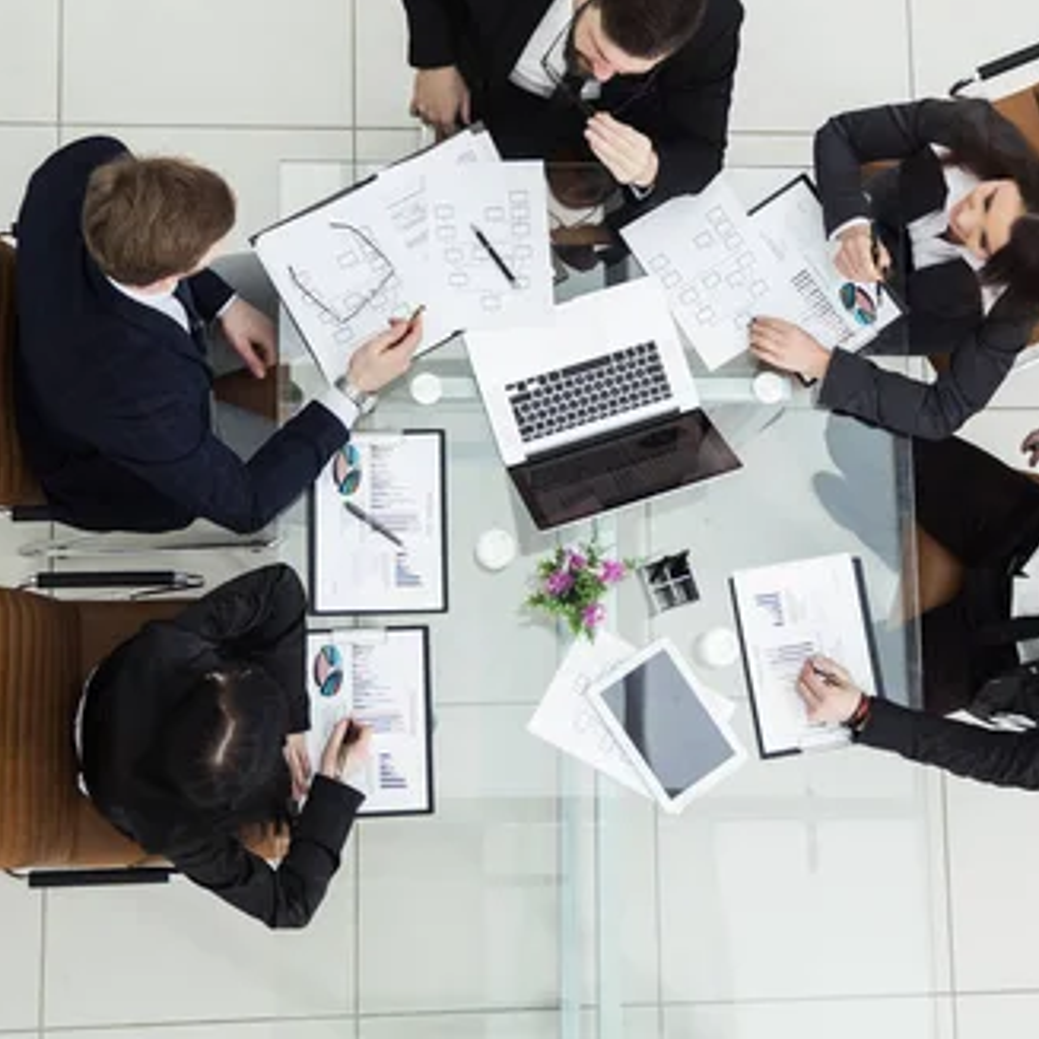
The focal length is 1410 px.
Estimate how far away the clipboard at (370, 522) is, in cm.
245.5
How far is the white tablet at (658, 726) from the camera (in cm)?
247.9
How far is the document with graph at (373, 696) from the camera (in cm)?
243.4
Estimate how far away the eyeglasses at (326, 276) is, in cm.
250.0
